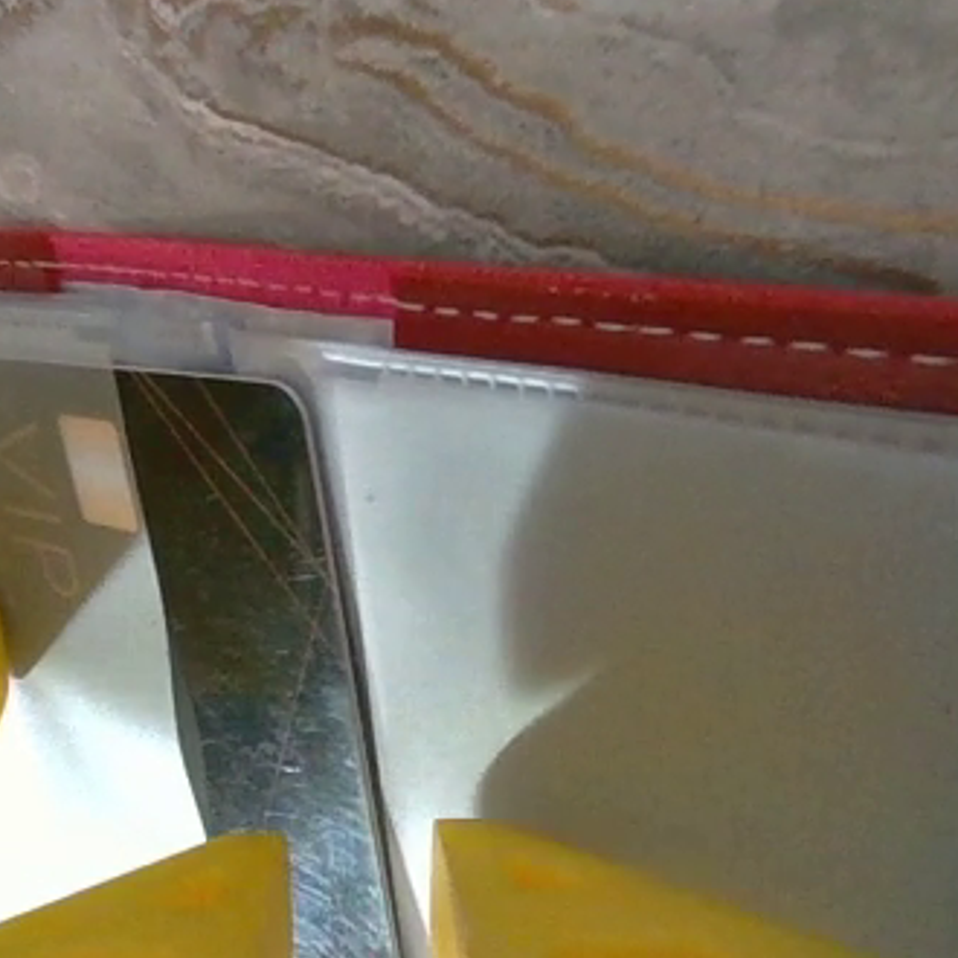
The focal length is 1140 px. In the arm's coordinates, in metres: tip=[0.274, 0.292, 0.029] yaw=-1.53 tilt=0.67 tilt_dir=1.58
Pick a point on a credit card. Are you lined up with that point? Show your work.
Credit card: at (259, 593)
Spot straight below the gripper: (421, 819)
Error right in the image: about -0.016 m
Error up in the image: about 0.018 m
Image right, in the arm's axes = (cos(yaw), sin(yaw)) = (cos(-1.53), sin(-1.53)) = (0.041, -0.999)
Image up, in the arm's axes = (-sin(yaw), cos(yaw)) = (0.999, 0.041)
Move = error right * image right + error up * image up = -0.016 * (0.041, -0.999) + 0.018 * (0.999, 0.041) = (0.017, 0.017) m
New position = tip + move = (0.274, 0.292) + (0.017, 0.017) = (0.291, 0.309) m
Distance to move = sqrt(0.017^2 + 0.017^2) = 0.024 m
Lined up (within 0.02 m)? 0.024 >= 0.02, so no
